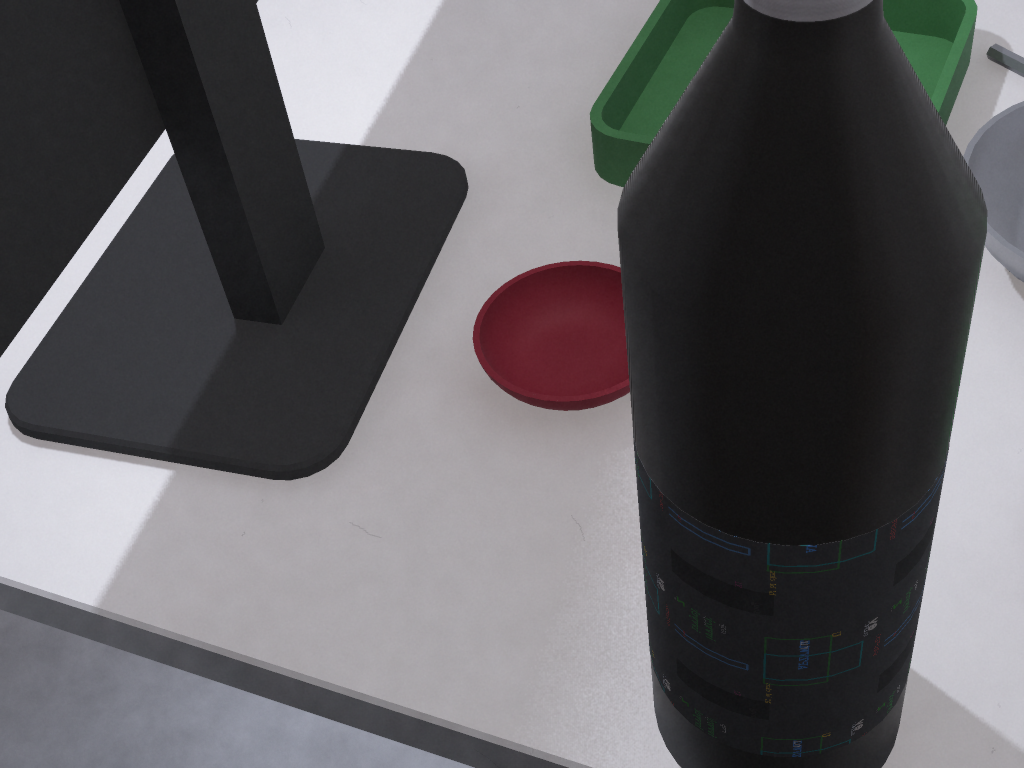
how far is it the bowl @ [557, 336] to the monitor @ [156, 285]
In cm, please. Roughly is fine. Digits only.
20
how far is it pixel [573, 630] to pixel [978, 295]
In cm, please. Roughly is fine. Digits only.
25
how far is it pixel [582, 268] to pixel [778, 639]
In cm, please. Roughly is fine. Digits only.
28
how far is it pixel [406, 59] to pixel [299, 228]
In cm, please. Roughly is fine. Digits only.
19
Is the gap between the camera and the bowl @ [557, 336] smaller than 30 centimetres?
No
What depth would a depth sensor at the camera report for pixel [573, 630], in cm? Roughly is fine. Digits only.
54
